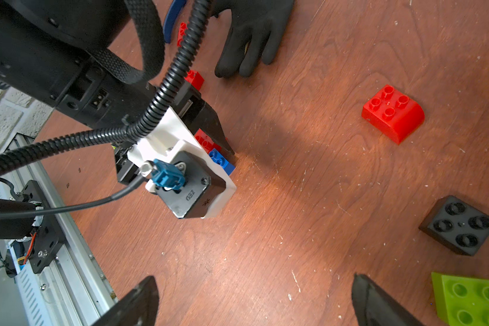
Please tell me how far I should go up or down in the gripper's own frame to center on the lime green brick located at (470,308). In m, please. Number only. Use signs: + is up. -0.051
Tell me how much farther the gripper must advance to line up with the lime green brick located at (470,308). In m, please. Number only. 0.023
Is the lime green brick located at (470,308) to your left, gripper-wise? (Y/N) N
